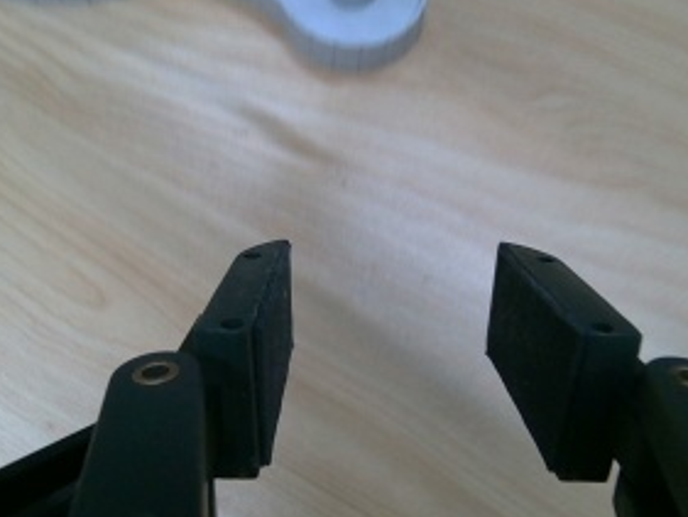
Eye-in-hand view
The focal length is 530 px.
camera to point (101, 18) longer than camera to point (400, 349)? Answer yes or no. yes
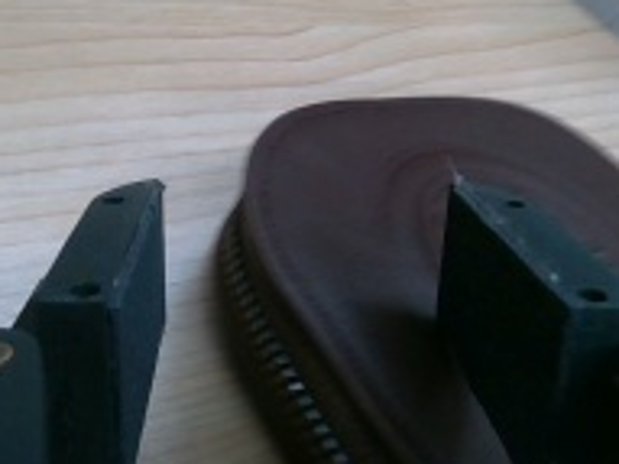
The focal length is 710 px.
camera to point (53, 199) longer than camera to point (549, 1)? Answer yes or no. no
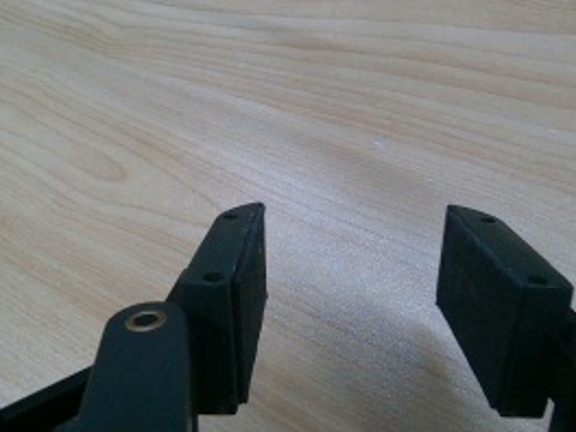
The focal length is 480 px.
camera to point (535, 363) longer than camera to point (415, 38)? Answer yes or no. no
